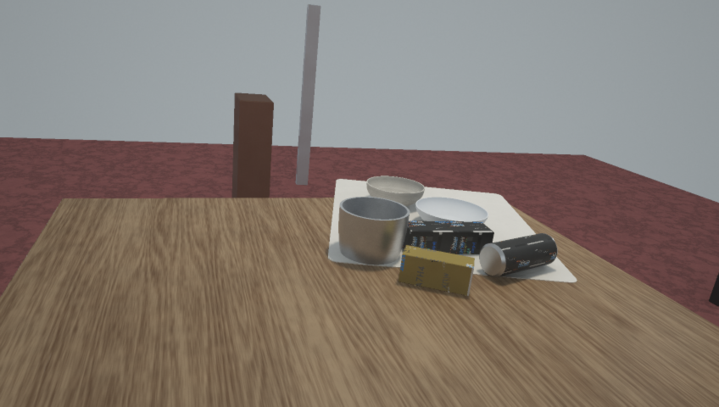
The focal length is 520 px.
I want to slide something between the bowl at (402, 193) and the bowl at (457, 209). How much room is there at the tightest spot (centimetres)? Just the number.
2
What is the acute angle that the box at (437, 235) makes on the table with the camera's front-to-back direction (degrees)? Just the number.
75
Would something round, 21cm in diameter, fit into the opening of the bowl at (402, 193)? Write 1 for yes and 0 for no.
0
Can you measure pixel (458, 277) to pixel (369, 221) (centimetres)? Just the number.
15
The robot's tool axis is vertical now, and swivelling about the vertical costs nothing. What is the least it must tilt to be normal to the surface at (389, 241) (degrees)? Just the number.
86
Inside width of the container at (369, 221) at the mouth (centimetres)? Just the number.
10
